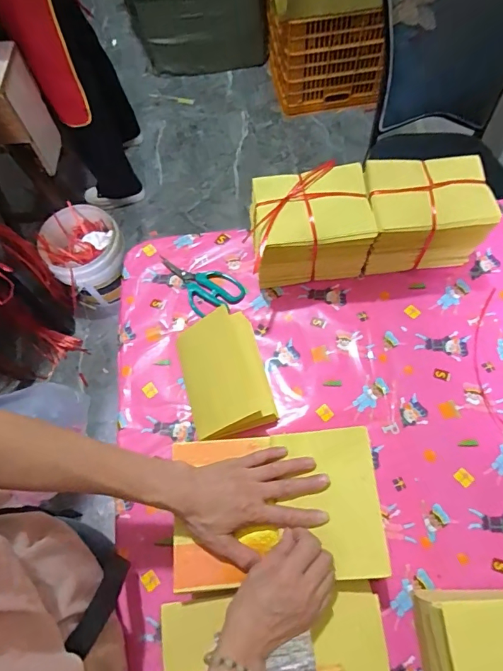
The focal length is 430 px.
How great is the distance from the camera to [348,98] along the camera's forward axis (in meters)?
1.701

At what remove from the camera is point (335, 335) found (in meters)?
0.662

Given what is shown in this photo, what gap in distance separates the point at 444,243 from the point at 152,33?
1.707 m

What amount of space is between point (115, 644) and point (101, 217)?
1.249 metres

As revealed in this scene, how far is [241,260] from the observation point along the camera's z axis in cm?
71.7

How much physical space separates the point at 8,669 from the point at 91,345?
1371 millimetres

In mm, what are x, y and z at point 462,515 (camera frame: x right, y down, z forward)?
(270, 230, 556)

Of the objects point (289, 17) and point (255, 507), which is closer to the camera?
point (255, 507)

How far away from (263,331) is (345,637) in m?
0.395

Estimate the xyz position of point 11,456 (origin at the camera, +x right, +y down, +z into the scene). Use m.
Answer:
(-0.207, 0.105, 0.375)

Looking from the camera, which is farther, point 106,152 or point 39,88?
point 106,152

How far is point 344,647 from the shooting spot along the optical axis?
0.459 meters

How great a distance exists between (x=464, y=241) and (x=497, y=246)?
0.133m

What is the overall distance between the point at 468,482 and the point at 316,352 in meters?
0.263

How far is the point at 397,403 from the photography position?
24.27 inches

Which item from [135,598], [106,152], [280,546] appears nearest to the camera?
[280,546]

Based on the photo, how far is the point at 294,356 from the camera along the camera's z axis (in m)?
0.653

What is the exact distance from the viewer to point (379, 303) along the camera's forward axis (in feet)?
2.224

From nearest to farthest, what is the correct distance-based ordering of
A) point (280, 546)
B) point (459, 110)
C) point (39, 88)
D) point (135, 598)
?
point (280, 546), point (135, 598), point (459, 110), point (39, 88)

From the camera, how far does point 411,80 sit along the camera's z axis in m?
1.060

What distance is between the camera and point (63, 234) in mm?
1381

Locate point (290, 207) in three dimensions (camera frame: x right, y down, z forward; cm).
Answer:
(5.5, -17.8, 60.7)

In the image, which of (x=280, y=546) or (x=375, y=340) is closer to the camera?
(x=280, y=546)
